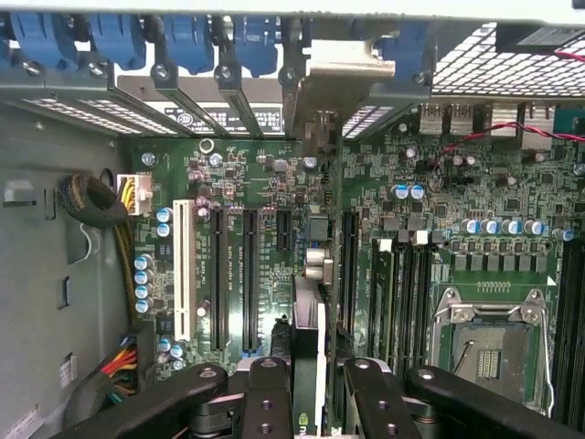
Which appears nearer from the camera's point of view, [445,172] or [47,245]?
[47,245]

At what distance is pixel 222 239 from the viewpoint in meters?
0.23

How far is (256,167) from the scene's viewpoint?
0.735 feet

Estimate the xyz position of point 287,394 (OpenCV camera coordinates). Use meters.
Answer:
(-0.001, 0.042, 0.089)

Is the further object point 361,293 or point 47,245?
point 361,293

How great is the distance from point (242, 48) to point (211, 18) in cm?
1.5

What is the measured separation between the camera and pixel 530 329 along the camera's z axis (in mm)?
230

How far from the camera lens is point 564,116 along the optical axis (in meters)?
0.21

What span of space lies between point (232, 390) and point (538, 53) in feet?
0.41

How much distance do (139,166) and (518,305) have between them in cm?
25.6

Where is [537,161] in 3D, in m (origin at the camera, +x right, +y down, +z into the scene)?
(0.147, -0.037, 0.213)

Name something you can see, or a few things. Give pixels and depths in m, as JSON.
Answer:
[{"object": "gpu", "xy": [308, 365], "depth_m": 0.124}, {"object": "green motherboard", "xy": [274, 182], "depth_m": 0.225}, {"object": "blue latches", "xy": [187, 41], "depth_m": 0.098}]

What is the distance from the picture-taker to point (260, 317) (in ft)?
0.76

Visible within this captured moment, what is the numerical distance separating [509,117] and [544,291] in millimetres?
118

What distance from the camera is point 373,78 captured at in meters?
0.10

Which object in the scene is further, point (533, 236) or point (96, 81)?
point (533, 236)

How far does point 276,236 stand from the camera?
0.744ft

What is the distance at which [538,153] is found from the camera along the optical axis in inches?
8.38
